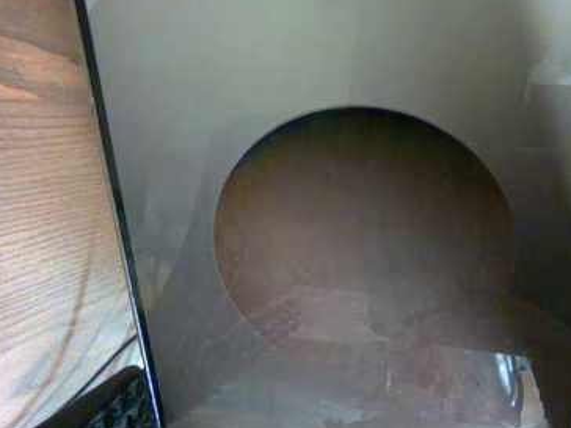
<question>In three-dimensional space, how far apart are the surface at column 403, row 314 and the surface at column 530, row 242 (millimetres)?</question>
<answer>about 22 mm</answer>
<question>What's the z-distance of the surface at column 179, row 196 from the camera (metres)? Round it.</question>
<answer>about 0.07 m</answer>
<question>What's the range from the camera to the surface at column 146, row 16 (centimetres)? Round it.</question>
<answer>about 7 cm</answer>
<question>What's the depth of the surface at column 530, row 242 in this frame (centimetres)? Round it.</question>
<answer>about 7 cm</answer>
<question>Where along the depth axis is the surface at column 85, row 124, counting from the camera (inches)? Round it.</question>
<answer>about 12 in</answer>
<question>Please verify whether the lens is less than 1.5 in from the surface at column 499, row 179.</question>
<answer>no</answer>
